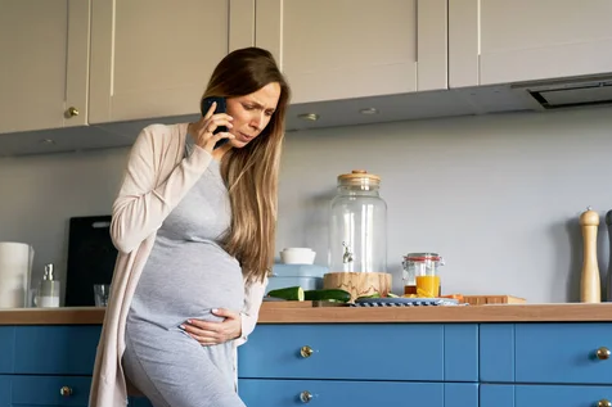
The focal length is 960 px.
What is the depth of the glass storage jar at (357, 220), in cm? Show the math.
Edge pixels: (357, 169), (357, 272)
Actual size ≈ 32.5 cm
Size in pixels = 272 - 169 = 103 px
Distance from the camera = focal length × actual size / size in pixels = 960 × 32.5 / 103 = 302.9 cm
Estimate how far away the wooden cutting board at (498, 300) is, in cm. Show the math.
Edge pixels: (462, 299), (525, 299)
Actual size ≈ 18.2 cm
Size in pixels = 525 - 462 = 63 px
Distance from the camera = focal length × actual size / size in pixels = 960 × 18.2 / 63 = 277.3 cm
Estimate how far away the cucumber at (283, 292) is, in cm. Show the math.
Edge pixels: (267, 293), (304, 293)
Actual size ≈ 10.7 cm
Size in pixels = 304 - 267 = 37 px
Distance from the camera = focal length × actual size / size in pixels = 960 × 10.7 / 37 = 277.6 cm
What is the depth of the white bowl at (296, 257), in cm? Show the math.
Edge pixels: (280, 256), (315, 256)
Actual size ≈ 11.1 cm
Size in pixels = 315 - 280 = 35 px
Distance from the camera = focal length × actual size / size in pixels = 960 × 11.1 / 35 = 304.5 cm
